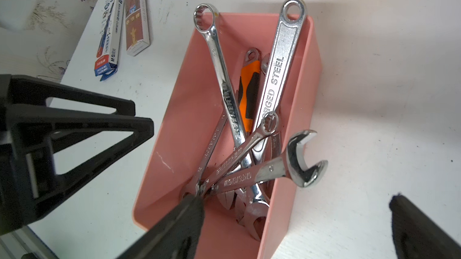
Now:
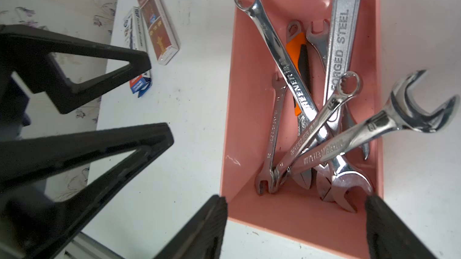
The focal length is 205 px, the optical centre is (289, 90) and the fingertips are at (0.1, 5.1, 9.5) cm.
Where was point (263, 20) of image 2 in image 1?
[215, 45]
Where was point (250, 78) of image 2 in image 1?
[197, 92]
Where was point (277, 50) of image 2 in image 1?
[221, 75]
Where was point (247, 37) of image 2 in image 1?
[200, 56]
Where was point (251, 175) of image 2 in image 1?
[178, 185]
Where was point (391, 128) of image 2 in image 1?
[281, 174]
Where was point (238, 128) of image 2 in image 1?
[173, 137]
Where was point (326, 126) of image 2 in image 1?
[251, 154]
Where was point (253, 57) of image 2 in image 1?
[205, 74]
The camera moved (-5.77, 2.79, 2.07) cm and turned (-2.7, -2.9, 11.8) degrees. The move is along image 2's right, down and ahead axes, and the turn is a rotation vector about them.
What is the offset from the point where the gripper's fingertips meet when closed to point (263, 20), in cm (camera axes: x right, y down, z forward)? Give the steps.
Same point in image 1: (215, 45)
Lens distortion: small
Without the rotation = (215, 45) rotated by (2.7, 2.9, -11.8) degrees = (217, 51)
Parallax in x = 217 - 263 = -46 px
Pixels from centre = 217 - 289 = -72 px
Depth = (focal length · move right - pixels from centre · move ahead) / parallax = (205 · (-5.77) - (-72) · 2.07) / (-46) = (-1182.85 - (-149.04)) / (-46) = -1033.81 / (-46) = 22.5 cm
Right of the camera ≈ -2.8 cm
Down from the camera ≈ -7.1 cm
Offset = (right, down, depth) - fingertips = (-2.8, -7.1, 22.5) - (0.1, 5.1, 9.5) = (-2.9, -12.2, 13.0) cm
Between the fingers? no
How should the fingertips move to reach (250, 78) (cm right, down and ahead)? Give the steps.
Same point in image 1: (197, 92)
Lens distortion: small
Without the rotation = (197, 92) rotated by (2.7, 2.9, -11.8) degrees = (211, 100)
Parallax in x = 211 - 250 = -39 px
Pixels from centre = 211 - 289 = -78 px
Depth = (focal length · move right - pixels from centre · move ahead) / parallax = (205 · (-5.77) - (-78) · 2.07) / (-39) = (-1182.85 - (-161.46)) / (-39) = -1021.39 / (-39) = 26.2 cm
Right of the camera = (x - centre x) · depth / focal length = (250 - 289) · 26.2 / 205 = -5.0 cm
Down from the camera = (y - centre y) · depth / focal length = (78 - 90) · 26.2 / 205 = -1.5 cm
Offset = (right, down, depth) - fingertips = (-5.0, -1.5, 26.2) - (0.1, 5.1, 9.5) = (-5.1, -6.6, 16.7) cm
Between the fingers? no
